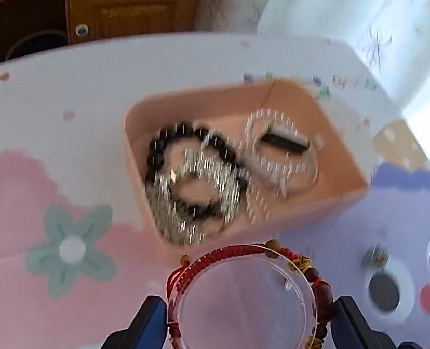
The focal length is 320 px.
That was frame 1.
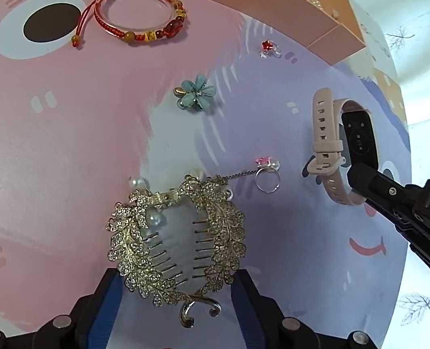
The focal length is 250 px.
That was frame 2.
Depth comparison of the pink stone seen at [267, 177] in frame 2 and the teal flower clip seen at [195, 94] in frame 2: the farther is the pink stone.
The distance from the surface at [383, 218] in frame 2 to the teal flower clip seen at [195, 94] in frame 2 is 0.236 metres.
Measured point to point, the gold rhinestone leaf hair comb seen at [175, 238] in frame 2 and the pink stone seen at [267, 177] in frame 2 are 0.077 metres apart.
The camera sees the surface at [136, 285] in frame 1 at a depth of 0.215 metres.
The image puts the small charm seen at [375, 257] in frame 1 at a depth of 0.260 metres.
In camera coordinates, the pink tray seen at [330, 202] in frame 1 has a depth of 0.233 metres.
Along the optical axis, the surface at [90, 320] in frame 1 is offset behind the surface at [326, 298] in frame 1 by 0.085 metres.
